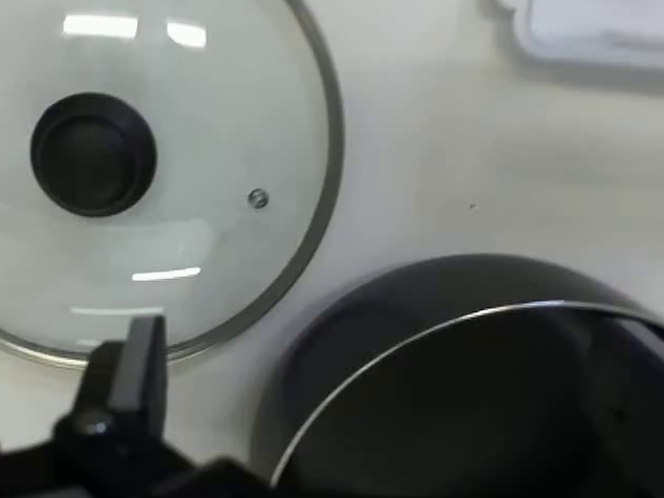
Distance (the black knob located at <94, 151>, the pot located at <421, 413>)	9 inches.
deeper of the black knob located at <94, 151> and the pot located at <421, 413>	The pot.
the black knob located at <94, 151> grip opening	2 inches.
